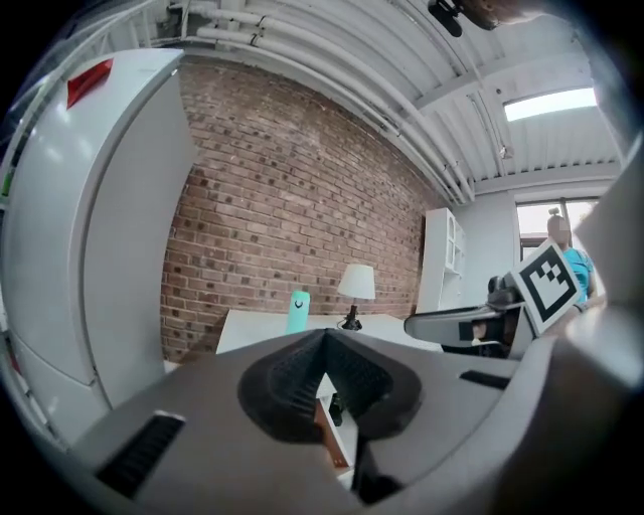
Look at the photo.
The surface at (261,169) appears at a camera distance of seven hundred seventy millimetres.
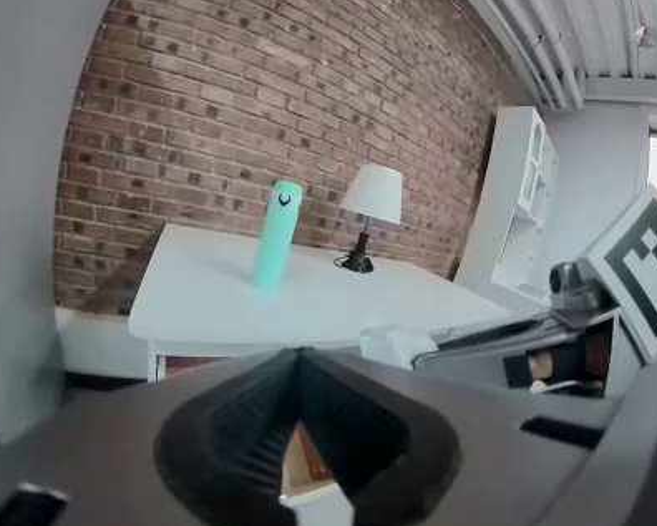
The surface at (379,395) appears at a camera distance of seventy-seven millimetres.
